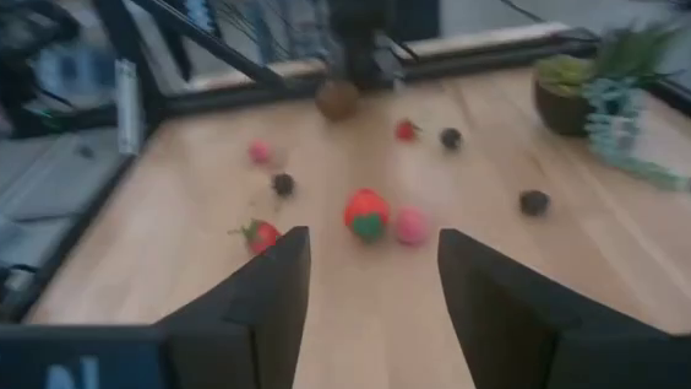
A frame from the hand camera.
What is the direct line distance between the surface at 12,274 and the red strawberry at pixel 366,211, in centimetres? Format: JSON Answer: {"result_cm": 33.9}
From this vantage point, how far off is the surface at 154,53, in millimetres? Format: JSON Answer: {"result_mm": 605}
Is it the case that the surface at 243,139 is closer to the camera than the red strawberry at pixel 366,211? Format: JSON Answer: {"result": false}
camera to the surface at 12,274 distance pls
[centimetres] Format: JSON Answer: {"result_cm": 36.4}
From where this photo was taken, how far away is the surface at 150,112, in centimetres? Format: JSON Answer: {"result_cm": 63.6}
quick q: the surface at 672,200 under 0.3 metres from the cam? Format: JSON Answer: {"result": false}
